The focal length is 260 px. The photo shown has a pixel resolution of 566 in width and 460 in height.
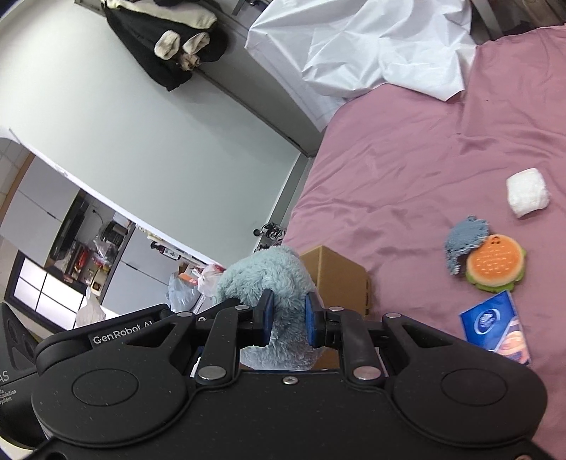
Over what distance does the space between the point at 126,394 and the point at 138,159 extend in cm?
141.2

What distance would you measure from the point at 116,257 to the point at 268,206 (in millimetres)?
1583

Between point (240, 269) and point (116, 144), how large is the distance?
1.349m

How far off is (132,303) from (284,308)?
2.537m

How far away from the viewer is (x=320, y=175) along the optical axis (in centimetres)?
55.1

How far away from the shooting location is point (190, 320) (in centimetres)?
8.6

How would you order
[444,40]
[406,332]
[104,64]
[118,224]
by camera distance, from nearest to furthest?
[406,332] < [444,40] < [104,64] < [118,224]

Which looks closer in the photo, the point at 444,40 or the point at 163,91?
the point at 444,40

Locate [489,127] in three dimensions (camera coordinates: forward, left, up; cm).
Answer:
(25.7, -26.6, 14.1)

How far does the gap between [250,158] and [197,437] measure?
159.4 cm

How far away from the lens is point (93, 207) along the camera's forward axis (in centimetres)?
225.8

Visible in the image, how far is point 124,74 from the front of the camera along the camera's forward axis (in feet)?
3.457

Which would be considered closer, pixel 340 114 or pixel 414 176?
pixel 414 176

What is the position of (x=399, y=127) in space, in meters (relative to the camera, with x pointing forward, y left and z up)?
(0.418, -0.197, 0.190)

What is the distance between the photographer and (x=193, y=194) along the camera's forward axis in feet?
4.401

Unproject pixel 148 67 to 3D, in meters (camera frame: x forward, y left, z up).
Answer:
(1.026, 0.732, 0.863)

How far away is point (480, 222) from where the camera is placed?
206mm

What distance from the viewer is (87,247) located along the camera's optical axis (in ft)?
7.191

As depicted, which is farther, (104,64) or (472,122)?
(104,64)

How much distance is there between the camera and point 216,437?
3.7 centimetres

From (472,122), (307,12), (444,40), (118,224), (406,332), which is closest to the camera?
(406,332)

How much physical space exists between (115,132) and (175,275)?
54.02 inches

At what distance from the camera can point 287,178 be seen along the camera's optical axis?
1672 mm
